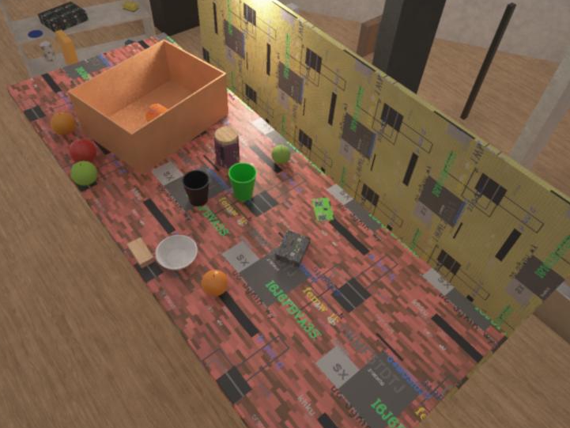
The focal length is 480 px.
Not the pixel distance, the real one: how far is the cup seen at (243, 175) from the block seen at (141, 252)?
Approximately 0.38 metres

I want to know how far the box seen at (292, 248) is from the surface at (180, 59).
Approximately 0.84 metres

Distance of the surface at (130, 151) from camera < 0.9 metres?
No

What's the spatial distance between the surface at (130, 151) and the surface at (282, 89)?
Approximately 0.67 metres

